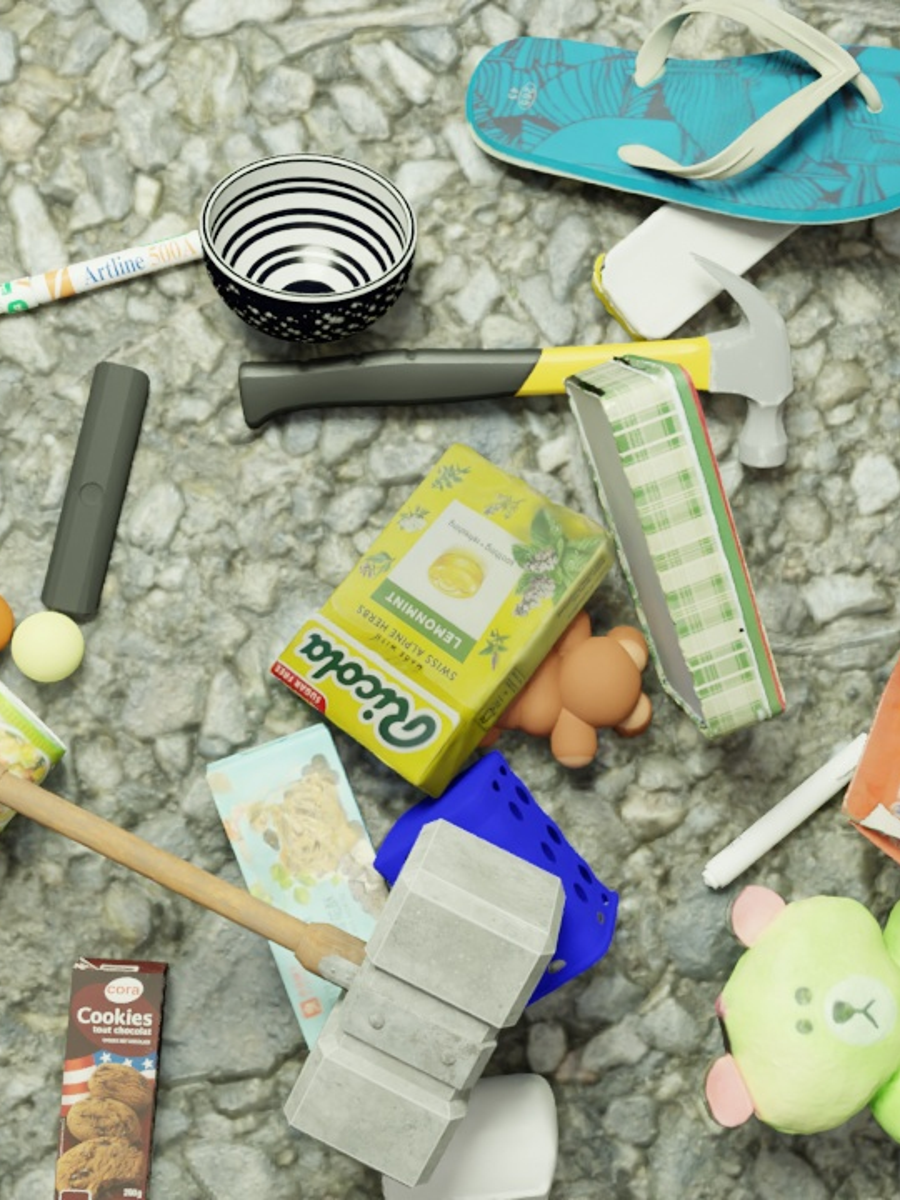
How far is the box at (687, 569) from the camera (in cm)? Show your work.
Endpoints: (622, 357), (729, 734)
Real span ≈ 21.8 cm
Apparent span = √((729 − 622)² + (734 − 357)²) = 392 px
Focal length ≈ 1530 px
Distance from the camera = focal length × real span ÷ apparent span = 1530 × 21.8 ÷ 392 = 85.1 cm
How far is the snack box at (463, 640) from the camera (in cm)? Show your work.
Endpoints: (534, 489), (347, 736)
Real span ≈ 17.6 cm
Apparent span = √((534 − 347)² + (736 − 489)²) = 310 px
Distance from the camera = focal length × real span ÷ apparent span = 1530 × 17.6 ÷ 310 = 86.9 cm
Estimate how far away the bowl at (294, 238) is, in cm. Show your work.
Endpoints: (200, 248), (416, 248)
Real span ≈ 12.3 cm
Apparent span = 416 − 200 = 216 px
Distance from the camera = focal length × real span ÷ apparent span = 1530 × 12.3 ÷ 216 = 87.1 cm
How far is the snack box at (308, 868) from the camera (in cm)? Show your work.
Endpoints: (215, 760), (318, 1037)
Real span ≈ 17.0 cm
Apparent span = √((318 − 215)² + (1037 − 760)²) = 296 px
Distance from the camera = focal length × real span ÷ apparent span = 1530 × 17.0 ÷ 296 = 87.9 cm
